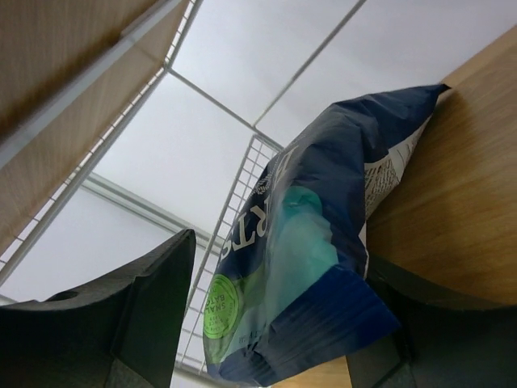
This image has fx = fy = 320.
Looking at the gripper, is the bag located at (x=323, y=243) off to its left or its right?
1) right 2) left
1) right
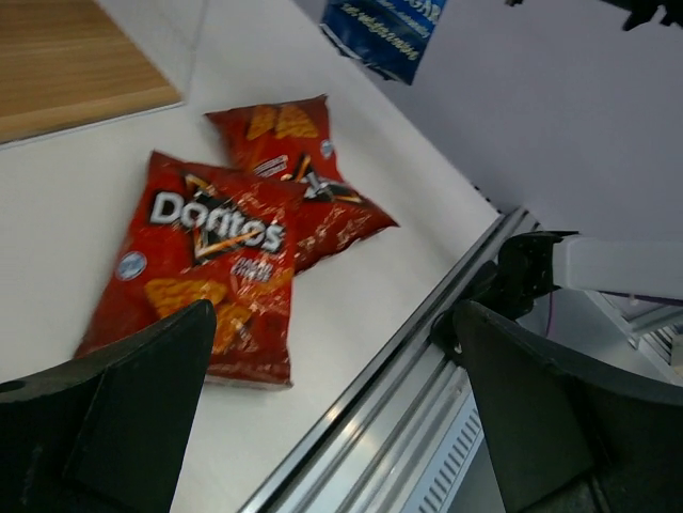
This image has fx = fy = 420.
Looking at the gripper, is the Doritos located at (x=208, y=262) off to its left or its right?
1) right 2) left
2) left
